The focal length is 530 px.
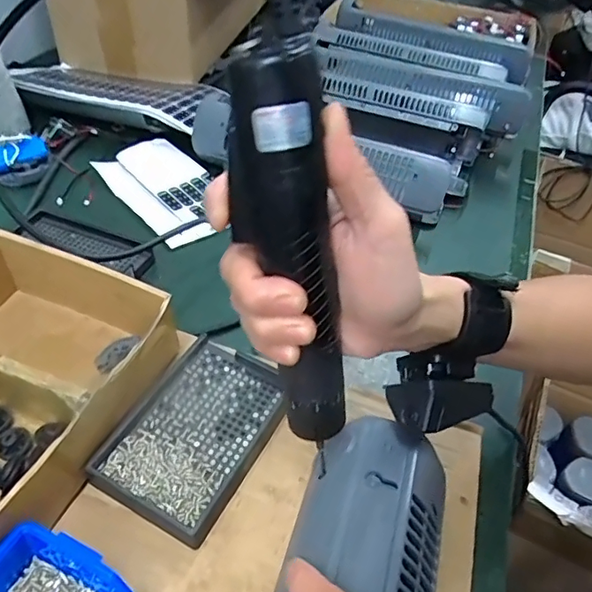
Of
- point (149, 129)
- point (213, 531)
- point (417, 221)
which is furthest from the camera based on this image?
point (149, 129)

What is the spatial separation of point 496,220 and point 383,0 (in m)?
0.69

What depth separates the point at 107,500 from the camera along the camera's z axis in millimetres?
355

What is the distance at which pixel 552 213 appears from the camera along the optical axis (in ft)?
3.90

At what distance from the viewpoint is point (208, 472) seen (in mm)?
359

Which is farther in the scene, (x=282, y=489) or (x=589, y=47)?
(x=589, y=47)

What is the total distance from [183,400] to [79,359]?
9.4 centimetres

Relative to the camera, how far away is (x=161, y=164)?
2.042 feet

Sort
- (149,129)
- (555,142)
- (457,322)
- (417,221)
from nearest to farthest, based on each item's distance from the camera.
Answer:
(457,322), (417,221), (149,129), (555,142)

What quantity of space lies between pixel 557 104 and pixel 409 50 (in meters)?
0.71

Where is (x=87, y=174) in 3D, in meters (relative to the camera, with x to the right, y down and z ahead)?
(-0.241, -0.141, 0.613)

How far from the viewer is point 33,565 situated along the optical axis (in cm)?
30.4

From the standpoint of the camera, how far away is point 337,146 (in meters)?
0.22

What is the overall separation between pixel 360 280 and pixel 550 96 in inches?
53.19

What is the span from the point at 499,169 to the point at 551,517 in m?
0.43

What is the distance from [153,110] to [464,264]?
0.44 meters

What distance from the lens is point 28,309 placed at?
45.6cm

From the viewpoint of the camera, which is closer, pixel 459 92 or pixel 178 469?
pixel 178 469

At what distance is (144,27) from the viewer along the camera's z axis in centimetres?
75.6

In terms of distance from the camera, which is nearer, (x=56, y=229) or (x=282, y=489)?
(x=282, y=489)

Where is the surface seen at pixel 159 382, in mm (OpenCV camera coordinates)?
(-104, 66, 404)

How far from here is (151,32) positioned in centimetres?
75.8

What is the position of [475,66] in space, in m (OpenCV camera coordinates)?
(0.261, -0.332, 0.766)
